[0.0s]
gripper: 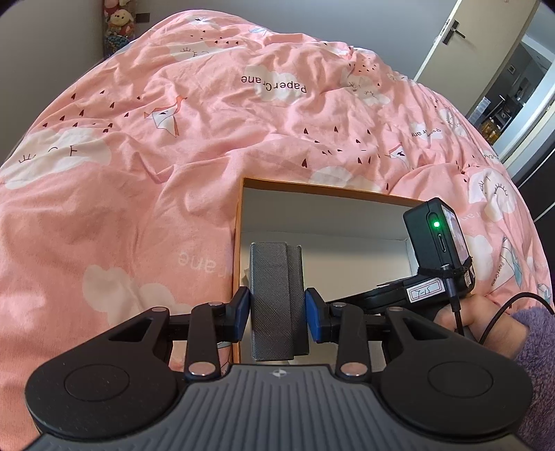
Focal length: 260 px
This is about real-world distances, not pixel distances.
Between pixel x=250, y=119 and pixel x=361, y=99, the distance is 17.2 inches.
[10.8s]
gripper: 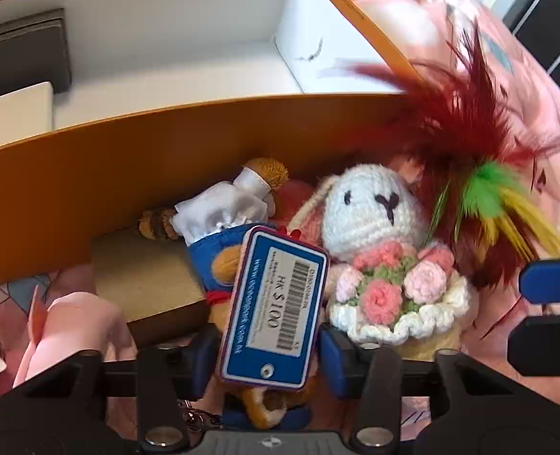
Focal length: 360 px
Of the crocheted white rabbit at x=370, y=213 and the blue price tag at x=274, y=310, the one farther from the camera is the crocheted white rabbit.
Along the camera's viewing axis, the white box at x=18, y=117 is 8.7 inches out.
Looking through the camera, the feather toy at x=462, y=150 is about 6.3 inches away.
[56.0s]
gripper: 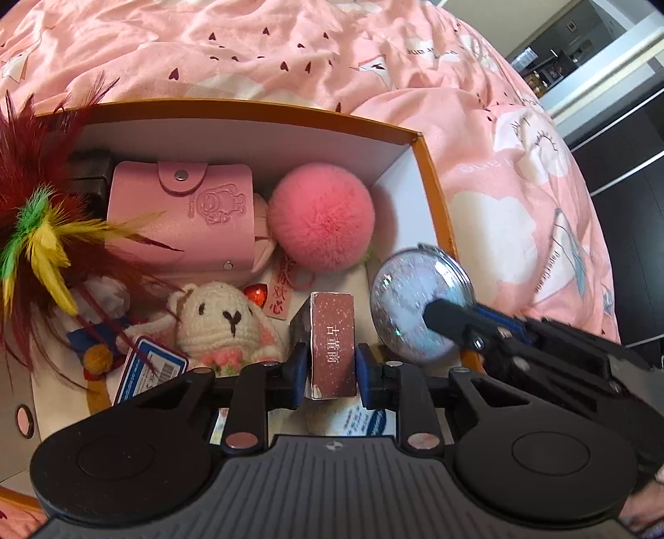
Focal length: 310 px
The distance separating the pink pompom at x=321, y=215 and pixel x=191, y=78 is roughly 7.6 inches.
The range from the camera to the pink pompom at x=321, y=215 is 8.3 inches.
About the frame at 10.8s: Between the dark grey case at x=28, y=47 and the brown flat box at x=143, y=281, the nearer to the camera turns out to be the brown flat box.
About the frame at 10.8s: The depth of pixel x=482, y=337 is 6.6 inches.
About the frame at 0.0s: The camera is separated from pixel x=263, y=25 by 59.0 inches.
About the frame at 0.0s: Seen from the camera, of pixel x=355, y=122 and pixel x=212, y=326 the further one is pixel x=355, y=122.
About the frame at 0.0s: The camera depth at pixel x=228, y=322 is 4.0 inches.
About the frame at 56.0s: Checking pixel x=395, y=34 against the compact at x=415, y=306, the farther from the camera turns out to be pixel x=395, y=34.
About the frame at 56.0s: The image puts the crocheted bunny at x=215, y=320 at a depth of 7.0 inches.
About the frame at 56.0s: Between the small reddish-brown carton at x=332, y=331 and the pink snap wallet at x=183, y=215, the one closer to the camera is the small reddish-brown carton.
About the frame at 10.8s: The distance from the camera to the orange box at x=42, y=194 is 5.6 inches.
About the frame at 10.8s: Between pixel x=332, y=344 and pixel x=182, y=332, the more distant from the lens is pixel x=182, y=332.
